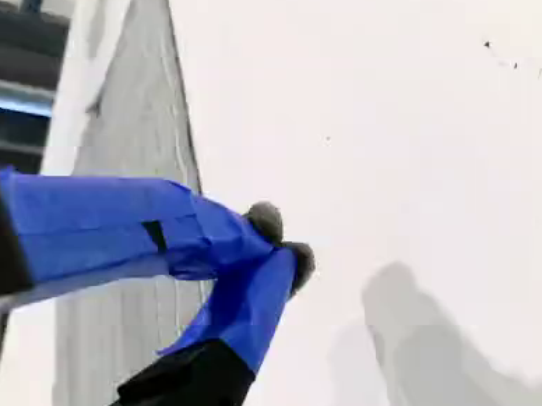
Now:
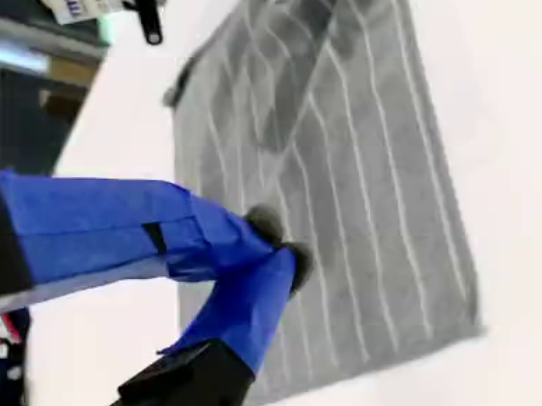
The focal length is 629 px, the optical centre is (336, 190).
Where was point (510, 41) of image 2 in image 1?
[240, 98]
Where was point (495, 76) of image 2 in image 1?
[234, 136]
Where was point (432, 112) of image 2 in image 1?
[200, 193]
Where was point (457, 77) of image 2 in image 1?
[213, 150]
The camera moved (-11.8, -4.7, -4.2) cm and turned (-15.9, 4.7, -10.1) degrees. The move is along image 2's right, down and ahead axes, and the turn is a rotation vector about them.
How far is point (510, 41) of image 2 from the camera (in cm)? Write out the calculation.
Match in image 1: (240, 98)
Lens distortion: small
Corrected for the turn = (240, 98) rotated by (15.9, -4.7, 10.1) degrees = (211, -118)
Disparity in x = 211 - 510 = -299 px
Pixels from centre = 211 - 336 = -125 px
Depth = (focal length × move right - pixels from centre × move ahead) / disparity = (629 × (-11.8) - (-125) × (-4.2)) / (-299) = (-7422.2 - 525) / (-299) = -7947.2 / (-299) = 26.6 cm
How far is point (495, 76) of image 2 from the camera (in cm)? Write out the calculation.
Match in image 1: (234, 136)
Lens distortion: small
Corrected for the turn = (234, 136) rotated by (15.9, -4.7, 10.1) degrees = (199, -75)
Disparity in x = 199 - 495 = -296 px
Pixels from centre = 199 - 336 = -137 px
Depth = (focal length × move right - pixels from centre × move ahead) / disparity = (629 × (-11.8) - (-137) × (-4.2)) / (-296) = (-7422.2 - 575.4) / (-296) = -7997.6 / (-296) = 27.0 cm
